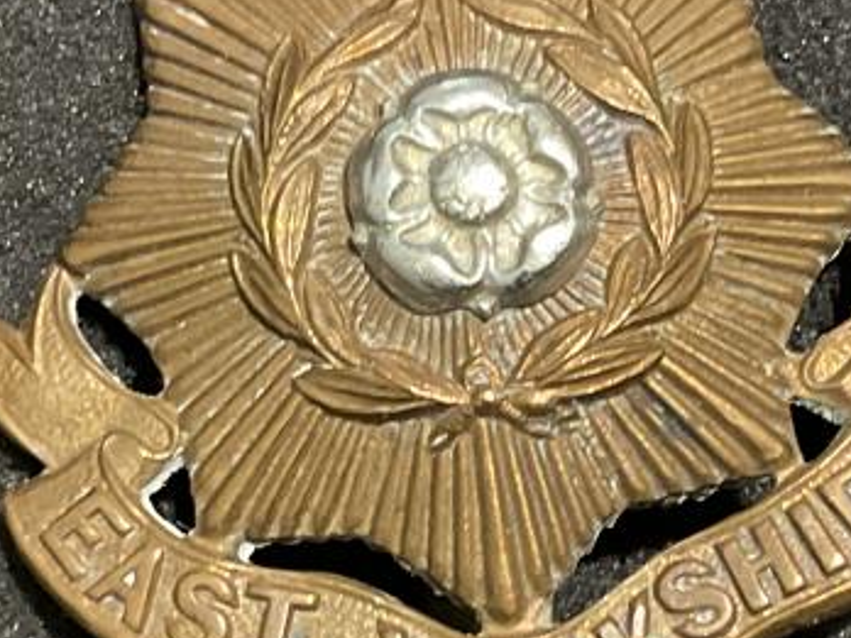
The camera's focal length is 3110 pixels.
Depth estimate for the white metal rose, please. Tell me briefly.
Maybe 12.7 centimetres.
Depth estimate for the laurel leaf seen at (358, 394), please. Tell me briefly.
Maybe 12.9 centimetres.
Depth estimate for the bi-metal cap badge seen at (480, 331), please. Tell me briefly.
Maybe 13.0 centimetres.
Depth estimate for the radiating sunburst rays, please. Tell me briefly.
Maybe 12.9 centimetres.
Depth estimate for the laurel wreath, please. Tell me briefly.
Maybe 12.9 centimetres.
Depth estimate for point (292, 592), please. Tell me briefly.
Maybe 12.8 centimetres.
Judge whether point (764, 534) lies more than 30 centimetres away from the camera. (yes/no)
no
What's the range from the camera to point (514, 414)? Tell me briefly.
12.9 centimetres or so.
